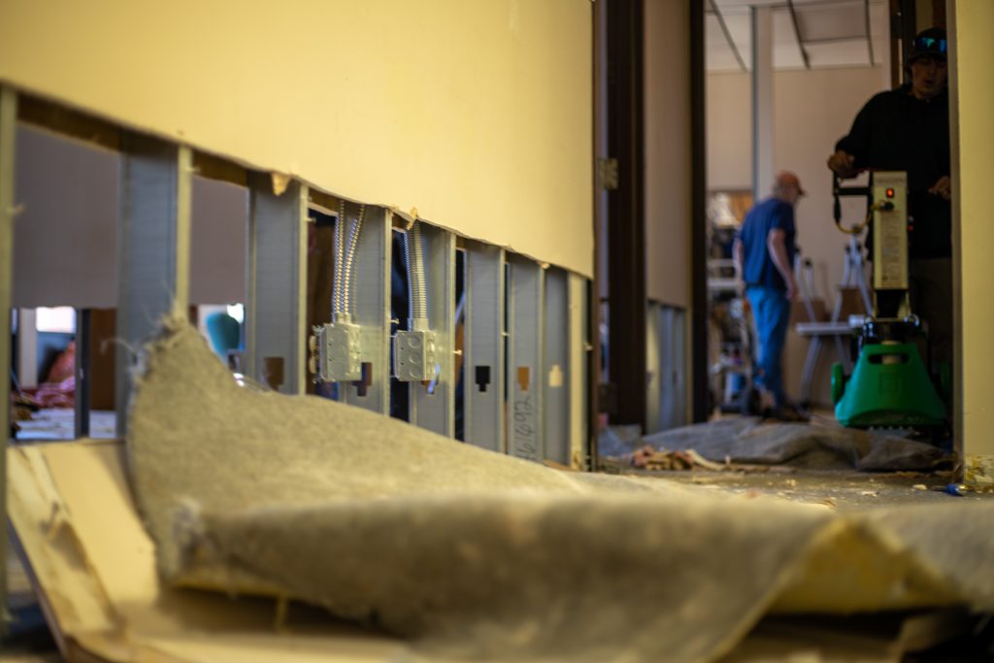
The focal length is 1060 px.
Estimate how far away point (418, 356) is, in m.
2.680
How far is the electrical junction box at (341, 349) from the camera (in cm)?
227.5
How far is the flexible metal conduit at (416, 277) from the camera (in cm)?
274.2
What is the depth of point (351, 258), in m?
2.418
